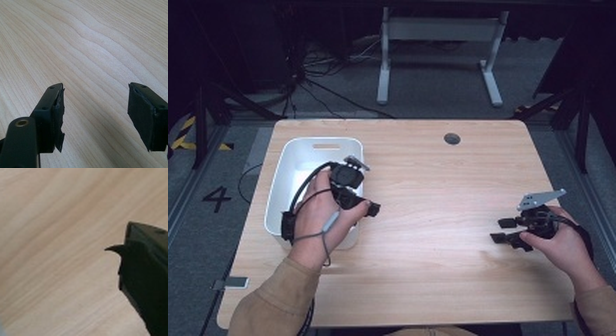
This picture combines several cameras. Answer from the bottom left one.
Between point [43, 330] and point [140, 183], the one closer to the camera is point [43, 330].
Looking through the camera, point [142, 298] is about 10.2cm away.
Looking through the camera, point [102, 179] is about 26.8cm away.
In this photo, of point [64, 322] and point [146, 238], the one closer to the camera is point [146, 238].
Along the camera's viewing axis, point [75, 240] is 25.0cm out.
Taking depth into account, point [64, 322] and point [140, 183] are 13.0cm apart.
